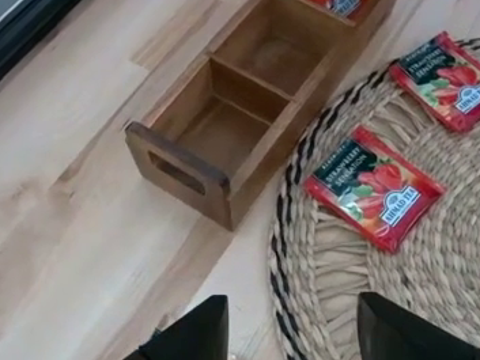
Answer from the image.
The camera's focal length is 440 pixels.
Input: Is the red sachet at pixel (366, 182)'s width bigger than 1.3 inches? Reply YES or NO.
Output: YES.
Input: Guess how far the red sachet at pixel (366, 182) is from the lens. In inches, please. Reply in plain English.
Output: From the lens, the red sachet at pixel (366, 182) is about 12.0 inches away.
